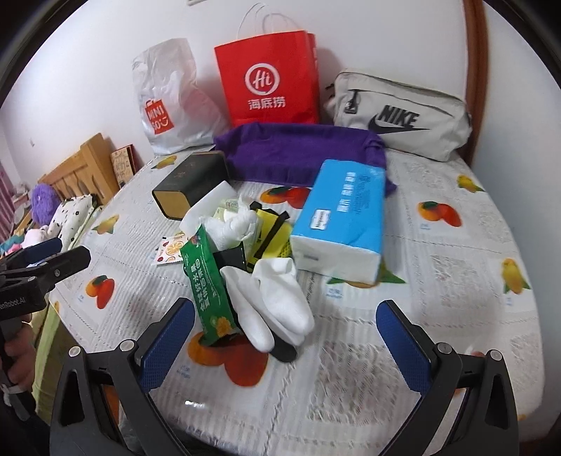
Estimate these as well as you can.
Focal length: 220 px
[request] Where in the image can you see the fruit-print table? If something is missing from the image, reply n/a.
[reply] (456, 253)
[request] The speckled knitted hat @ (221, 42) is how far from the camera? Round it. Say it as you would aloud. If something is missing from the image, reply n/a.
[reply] n/a
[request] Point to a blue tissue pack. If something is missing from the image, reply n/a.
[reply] (342, 218)
